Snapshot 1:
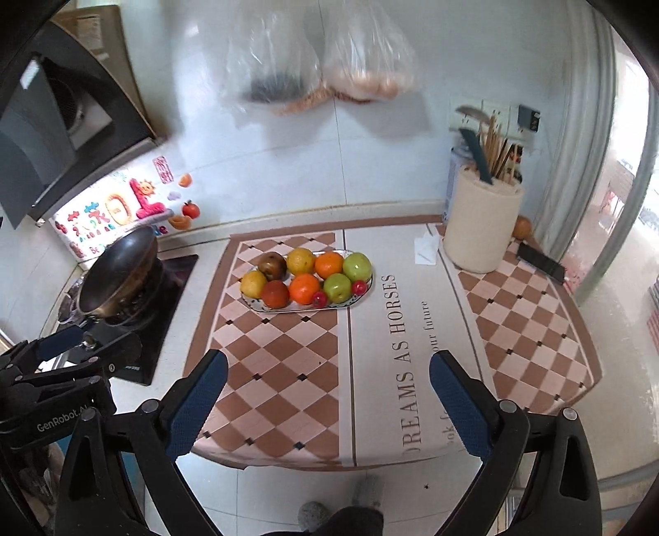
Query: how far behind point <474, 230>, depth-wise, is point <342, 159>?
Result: 11.4 cm
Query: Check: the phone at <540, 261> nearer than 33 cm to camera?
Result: nope
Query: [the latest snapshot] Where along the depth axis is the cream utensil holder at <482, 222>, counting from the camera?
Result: 42.4 cm
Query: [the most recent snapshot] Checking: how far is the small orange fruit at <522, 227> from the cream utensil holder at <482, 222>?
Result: 25.6 cm
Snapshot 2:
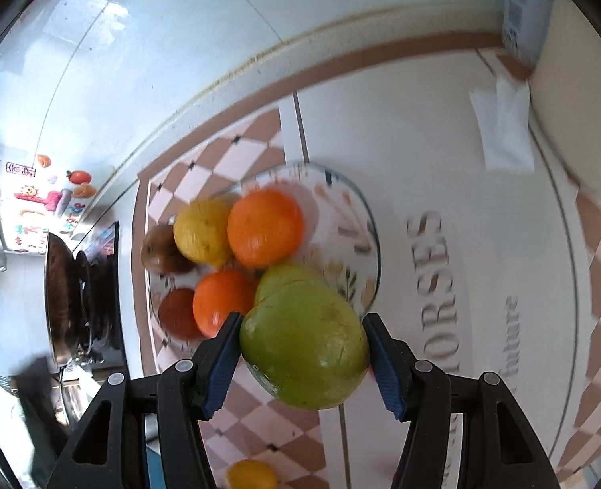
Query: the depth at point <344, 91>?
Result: 22.1 cm
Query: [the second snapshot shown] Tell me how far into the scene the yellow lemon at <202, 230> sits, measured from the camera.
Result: 19.4 cm
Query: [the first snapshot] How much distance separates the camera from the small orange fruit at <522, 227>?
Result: 53.6 cm
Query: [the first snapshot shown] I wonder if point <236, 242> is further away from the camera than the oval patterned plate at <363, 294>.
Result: yep
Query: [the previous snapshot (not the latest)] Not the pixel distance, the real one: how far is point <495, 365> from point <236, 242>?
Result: 70.1 cm
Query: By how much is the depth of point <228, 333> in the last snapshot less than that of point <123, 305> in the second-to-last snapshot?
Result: 35.4 cm
